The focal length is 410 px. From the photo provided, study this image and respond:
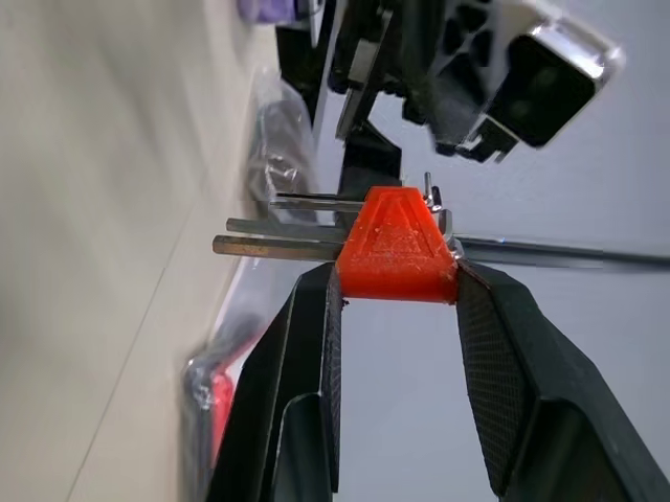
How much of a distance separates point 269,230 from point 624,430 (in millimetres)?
93

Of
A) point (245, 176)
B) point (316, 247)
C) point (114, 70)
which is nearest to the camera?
point (316, 247)

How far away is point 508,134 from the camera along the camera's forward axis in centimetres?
16.4

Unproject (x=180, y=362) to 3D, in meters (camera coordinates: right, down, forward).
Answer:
(-0.149, 0.110, 0.405)

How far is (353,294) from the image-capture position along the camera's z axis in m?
0.099

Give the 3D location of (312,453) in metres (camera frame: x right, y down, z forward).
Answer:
(-0.003, 0.031, 0.062)

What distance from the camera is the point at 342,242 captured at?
123mm

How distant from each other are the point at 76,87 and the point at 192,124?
15.9cm

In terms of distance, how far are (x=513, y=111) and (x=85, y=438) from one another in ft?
1.034

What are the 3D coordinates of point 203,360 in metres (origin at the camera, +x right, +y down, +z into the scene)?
(-0.124, 0.107, 0.399)

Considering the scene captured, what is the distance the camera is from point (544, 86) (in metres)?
0.143

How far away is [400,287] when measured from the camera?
0.096 metres

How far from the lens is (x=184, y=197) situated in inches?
15.50

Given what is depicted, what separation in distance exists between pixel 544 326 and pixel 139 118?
12.65 inches

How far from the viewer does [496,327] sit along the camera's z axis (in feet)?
0.230

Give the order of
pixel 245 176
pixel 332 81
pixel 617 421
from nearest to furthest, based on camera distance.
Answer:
pixel 617 421 → pixel 332 81 → pixel 245 176

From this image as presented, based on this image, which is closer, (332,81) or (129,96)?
(332,81)

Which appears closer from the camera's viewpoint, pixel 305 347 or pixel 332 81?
pixel 305 347

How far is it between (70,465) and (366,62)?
29.4 centimetres

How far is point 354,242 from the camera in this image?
0.106 meters

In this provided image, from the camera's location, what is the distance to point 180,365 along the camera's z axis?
0.406 metres

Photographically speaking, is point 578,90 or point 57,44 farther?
point 57,44

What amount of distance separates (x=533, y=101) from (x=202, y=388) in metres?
0.342
